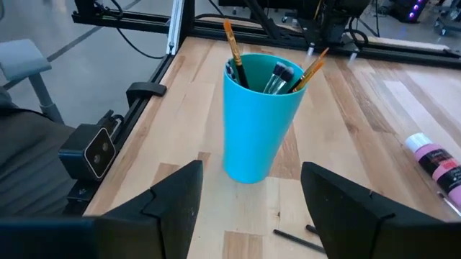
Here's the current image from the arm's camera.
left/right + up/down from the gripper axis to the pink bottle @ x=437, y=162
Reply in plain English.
Move 252 millimetres to the right and 86 millimetres down.

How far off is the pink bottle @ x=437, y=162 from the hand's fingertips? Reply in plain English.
Around 314 millimetres, I'd say.

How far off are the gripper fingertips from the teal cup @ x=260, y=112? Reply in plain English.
I'd put it at 98 millimetres.

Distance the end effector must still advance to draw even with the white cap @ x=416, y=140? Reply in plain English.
Looks like 206 millimetres.

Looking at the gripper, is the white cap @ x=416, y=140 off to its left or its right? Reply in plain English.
My answer: right.

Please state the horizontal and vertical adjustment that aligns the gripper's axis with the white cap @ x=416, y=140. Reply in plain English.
The in-plane displacement from the gripper axis to the white cap @ x=416, y=140 amounts to 251 millimetres to the right and 73 millimetres down.

